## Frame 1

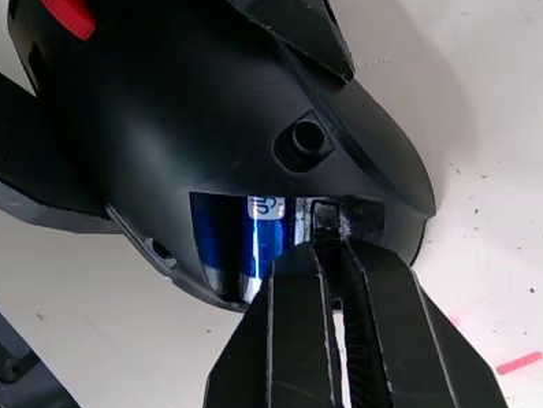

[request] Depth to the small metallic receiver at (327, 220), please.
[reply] 10.8 cm
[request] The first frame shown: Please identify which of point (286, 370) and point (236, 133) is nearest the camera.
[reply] Point (286, 370)
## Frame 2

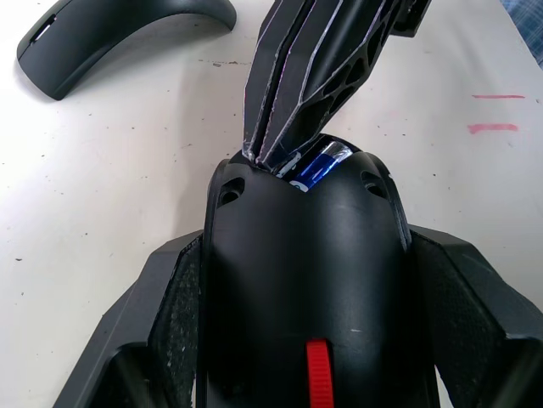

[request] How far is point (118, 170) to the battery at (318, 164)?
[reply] 8.5 cm
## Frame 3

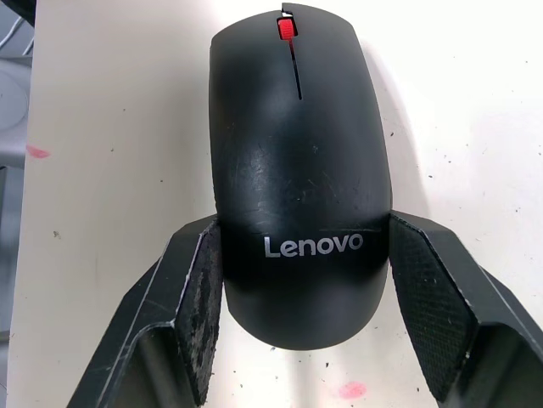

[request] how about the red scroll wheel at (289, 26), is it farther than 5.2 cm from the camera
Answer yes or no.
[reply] Yes
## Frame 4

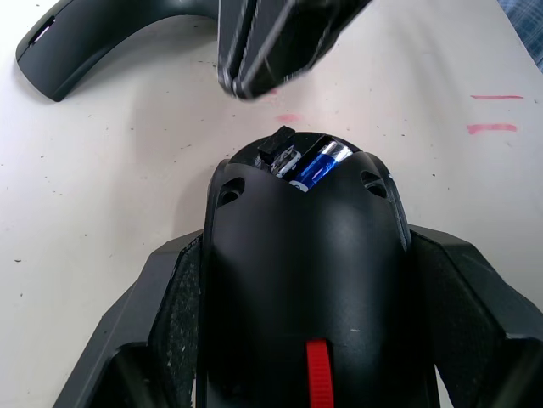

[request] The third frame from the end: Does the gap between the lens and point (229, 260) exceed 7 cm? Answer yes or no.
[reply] Yes
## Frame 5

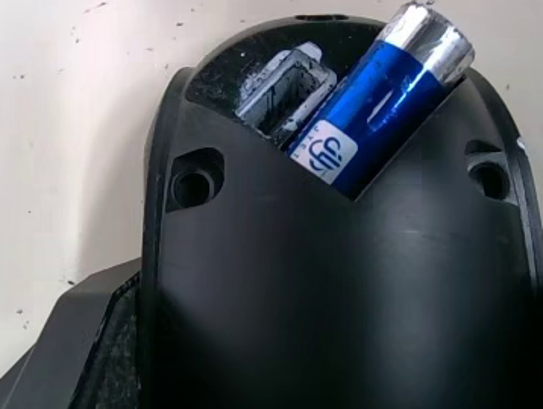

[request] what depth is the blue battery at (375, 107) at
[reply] 8.4 cm
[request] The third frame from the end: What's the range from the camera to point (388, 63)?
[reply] 13.6 cm
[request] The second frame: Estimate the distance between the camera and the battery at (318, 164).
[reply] 9.0 cm
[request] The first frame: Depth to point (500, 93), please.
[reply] 10.8 cm
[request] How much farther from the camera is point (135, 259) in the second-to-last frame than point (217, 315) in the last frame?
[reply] 3.2 cm
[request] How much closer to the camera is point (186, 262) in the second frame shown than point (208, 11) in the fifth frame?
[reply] 4.7 cm
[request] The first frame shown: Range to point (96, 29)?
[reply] 10.1 cm
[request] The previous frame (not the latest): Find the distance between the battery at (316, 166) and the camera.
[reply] 9.7 cm
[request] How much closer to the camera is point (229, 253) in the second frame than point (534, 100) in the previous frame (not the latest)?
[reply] 7.0 cm
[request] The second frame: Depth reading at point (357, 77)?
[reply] 9.6 cm
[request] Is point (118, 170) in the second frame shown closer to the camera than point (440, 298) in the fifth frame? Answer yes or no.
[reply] No
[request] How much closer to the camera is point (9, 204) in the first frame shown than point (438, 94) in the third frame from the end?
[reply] 2.6 cm
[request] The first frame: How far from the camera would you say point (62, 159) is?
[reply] 11.4 cm
